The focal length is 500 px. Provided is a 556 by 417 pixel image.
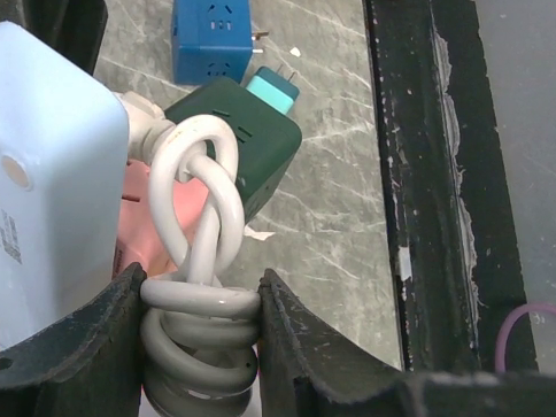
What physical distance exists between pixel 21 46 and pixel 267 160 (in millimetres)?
129

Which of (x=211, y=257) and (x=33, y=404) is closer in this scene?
(x=33, y=404)

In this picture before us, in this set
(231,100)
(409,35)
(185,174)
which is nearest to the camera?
(185,174)

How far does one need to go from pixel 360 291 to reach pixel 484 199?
0.152m

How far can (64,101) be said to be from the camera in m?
0.103

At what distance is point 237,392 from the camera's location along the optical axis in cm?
12.2

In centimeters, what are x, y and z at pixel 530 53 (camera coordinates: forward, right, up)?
(53.9, 25.7, 15.9)

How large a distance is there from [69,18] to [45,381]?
148 mm

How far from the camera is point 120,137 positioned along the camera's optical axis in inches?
4.32

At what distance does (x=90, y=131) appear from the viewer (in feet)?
0.338

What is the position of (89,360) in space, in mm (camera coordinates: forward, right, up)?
(76, -30, -24)

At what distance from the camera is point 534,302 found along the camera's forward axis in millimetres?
469

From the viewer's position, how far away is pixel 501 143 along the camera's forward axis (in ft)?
1.643

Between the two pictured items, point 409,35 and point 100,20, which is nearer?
point 100,20

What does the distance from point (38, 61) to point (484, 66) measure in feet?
1.635

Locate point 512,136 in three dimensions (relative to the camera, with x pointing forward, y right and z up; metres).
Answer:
(0.507, 0.226, 0.070)

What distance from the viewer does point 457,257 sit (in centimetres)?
46.2

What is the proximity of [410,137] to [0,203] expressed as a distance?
419 mm

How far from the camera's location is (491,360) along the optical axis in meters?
0.442

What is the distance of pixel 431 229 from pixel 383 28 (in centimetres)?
20.2

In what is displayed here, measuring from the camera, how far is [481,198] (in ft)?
1.573

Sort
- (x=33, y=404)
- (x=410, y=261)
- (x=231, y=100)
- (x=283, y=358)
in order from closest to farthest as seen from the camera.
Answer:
(x=33, y=404), (x=283, y=358), (x=231, y=100), (x=410, y=261)

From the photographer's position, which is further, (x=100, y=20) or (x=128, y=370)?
(x=100, y=20)
